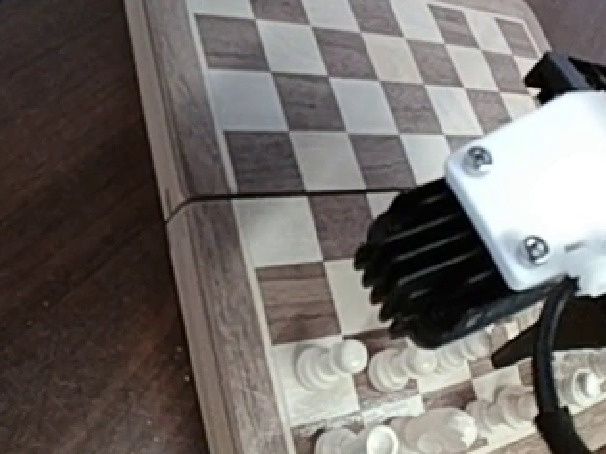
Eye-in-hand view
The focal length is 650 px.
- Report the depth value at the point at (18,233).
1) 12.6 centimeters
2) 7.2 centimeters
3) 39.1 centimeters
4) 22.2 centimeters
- 4
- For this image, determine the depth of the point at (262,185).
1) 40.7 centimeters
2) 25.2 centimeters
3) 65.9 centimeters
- 2
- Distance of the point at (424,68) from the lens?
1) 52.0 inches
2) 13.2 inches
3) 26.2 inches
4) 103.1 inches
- 2
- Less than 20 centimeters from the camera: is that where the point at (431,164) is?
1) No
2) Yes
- 1
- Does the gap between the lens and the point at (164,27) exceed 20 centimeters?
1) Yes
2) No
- 1
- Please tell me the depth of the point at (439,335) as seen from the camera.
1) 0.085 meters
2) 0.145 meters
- 2
